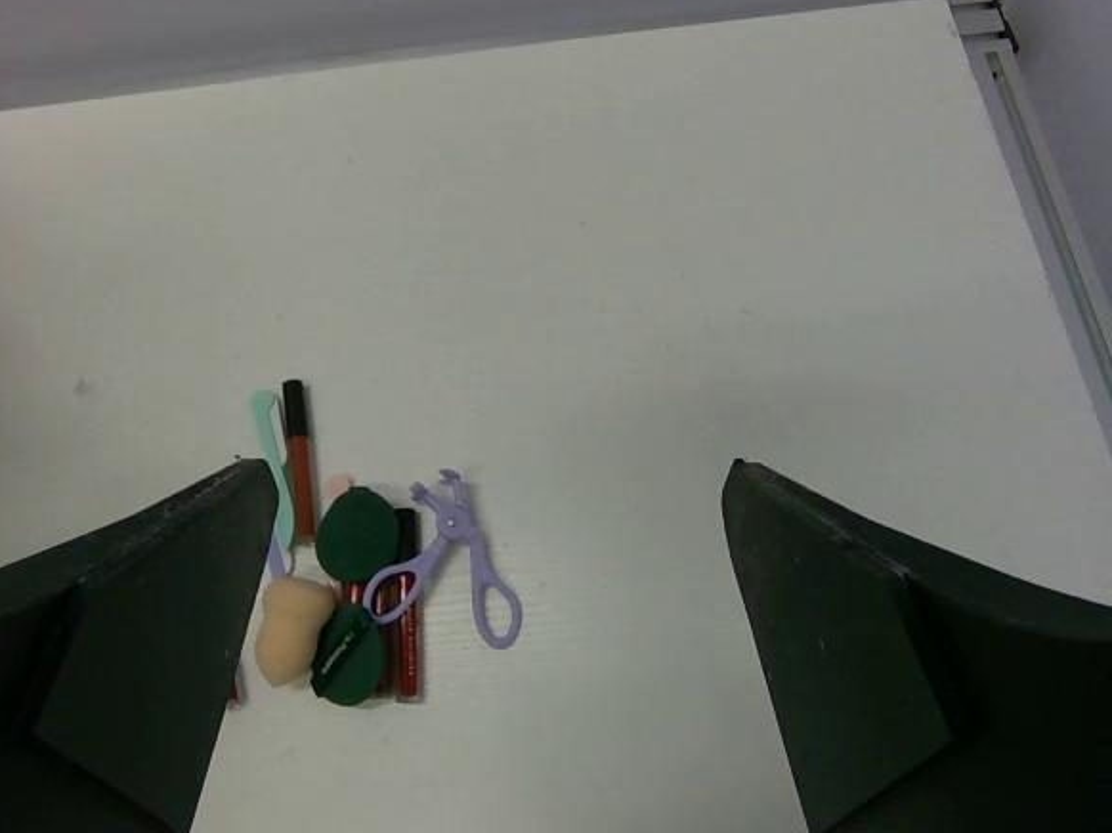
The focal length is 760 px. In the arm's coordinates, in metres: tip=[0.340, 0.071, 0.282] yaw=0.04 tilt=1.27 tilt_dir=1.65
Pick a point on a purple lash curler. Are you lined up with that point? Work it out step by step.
Purple lash curler: pixel (455, 522)
Where the gripper would land if lowered straight down: (567, 616)
Error right in the picture ≈ -0.060 m
Error up in the picture ≈ 0.049 m
Picture right, in the arm's axes = (cos(yaw), sin(yaw)) = (cos(0.04), sin(0.04)) = (0.999, 0.040)
Picture up, in the arm's axes = (-sin(yaw), cos(yaw)) = (-0.040, 0.999)
Move = error right × picture right + error up × picture up = -0.060 × (0.999, 0.040) + 0.049 × (-0.040, 0.999) = (-0.062, 0.047) m
New position = tip + move = (0.340, 0.071) + (-0.062, 0.047) = (0.278, 0.118) m
Length of the move = √((-0.062)² + 0.047²) = 0.078 m
Lined up (within 0.02 m)? 0.078 ≥ 0.02, so no
